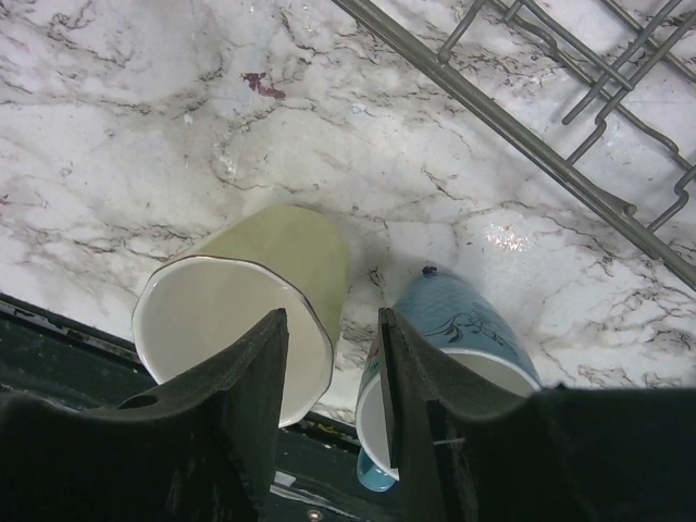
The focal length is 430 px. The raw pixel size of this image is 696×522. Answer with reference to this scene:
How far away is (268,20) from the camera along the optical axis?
0.225m

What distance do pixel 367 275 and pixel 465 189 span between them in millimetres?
81

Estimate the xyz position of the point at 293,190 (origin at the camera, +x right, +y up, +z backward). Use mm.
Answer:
(-35, 45, -260)

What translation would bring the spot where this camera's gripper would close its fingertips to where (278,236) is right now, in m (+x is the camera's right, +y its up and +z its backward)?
(-0.026, 0.031, -0.036)

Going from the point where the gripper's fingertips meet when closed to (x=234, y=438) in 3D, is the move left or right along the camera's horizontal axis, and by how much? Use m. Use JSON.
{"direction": "left", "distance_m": 0.017}

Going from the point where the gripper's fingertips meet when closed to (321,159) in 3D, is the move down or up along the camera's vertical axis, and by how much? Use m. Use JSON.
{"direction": "up", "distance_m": 0.081}

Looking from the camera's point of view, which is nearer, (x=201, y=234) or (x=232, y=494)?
(x=232, y=494)

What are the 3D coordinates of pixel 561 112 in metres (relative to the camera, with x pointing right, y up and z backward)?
(0.112, 0.080, -0.224)

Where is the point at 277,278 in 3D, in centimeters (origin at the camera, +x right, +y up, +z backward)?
(-2.6, -0.5, -15.4)

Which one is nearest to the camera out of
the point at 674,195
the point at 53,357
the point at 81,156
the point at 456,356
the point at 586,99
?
the point at 456,356

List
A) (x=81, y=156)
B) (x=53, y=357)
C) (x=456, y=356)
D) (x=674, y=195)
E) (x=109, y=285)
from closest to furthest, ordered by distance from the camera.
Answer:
(x=456, y=356) → (x=674, y=195) → (x=81, y=156) → (x=109, y=285) → (x=53, y=357)

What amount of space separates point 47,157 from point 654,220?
1.221ft

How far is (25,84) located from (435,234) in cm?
26.5

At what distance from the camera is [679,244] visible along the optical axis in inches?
9.55

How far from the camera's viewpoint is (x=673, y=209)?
0.234 metres

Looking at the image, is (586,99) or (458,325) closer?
(458,325)

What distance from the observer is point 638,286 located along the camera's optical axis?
25.5 cm

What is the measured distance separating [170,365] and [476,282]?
181 millimetres

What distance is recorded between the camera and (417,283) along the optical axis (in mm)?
257

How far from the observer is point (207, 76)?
0.240 meters

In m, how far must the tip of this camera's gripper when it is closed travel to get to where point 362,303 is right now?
0.135

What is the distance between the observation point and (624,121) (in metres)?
0.221

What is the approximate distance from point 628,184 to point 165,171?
271 millimetres

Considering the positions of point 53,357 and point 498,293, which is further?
point 53,357

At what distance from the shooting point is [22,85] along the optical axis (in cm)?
25.6

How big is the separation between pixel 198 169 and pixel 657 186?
265 mm

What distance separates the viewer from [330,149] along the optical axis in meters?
0.247
